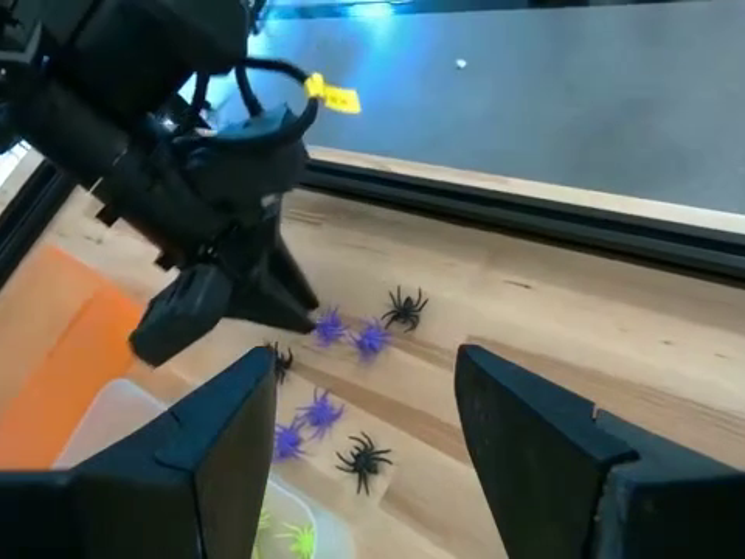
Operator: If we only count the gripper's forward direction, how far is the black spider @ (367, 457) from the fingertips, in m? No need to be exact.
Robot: 0.14 meters
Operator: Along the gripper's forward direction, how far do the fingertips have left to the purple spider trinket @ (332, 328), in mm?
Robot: 220 millimeters
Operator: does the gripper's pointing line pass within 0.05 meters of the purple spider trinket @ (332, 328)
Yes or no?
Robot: No
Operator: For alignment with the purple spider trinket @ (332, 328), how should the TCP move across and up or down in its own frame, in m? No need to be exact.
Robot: 0.01 meters left / 0.10 meters down
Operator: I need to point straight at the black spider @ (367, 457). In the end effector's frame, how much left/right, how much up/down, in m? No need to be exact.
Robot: 0.01 meters right / 0.15 meters down
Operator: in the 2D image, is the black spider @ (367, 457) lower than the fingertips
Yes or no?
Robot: Yes
